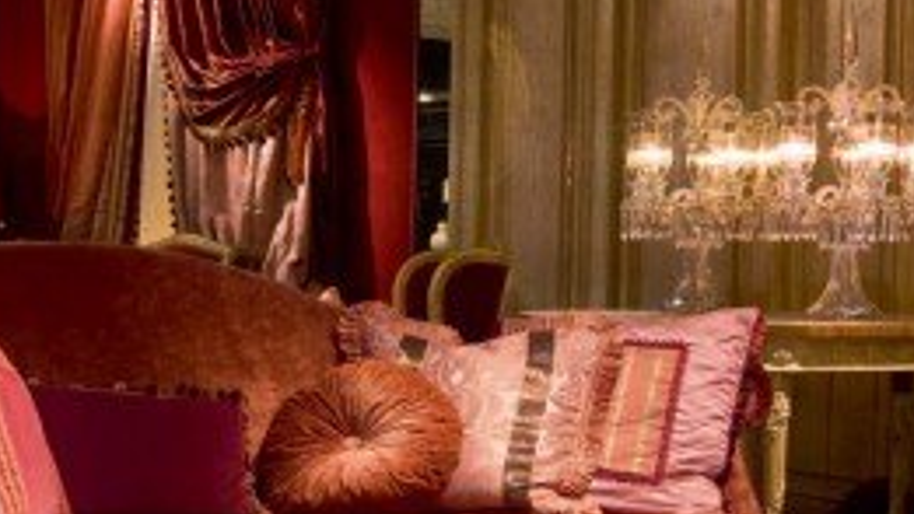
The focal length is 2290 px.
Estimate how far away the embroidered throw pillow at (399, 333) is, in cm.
477.3
